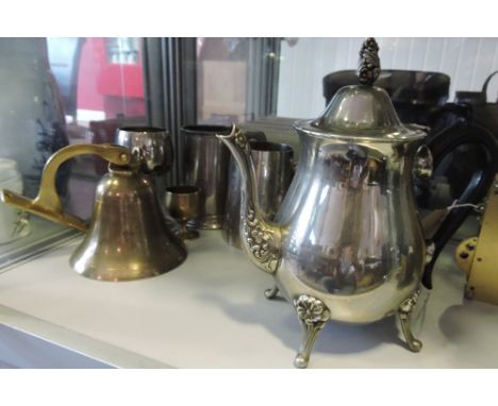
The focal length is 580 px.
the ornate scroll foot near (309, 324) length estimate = 5.0 centimeters
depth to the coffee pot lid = 40.3 centimeters
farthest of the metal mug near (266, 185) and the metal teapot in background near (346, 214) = the metal mug
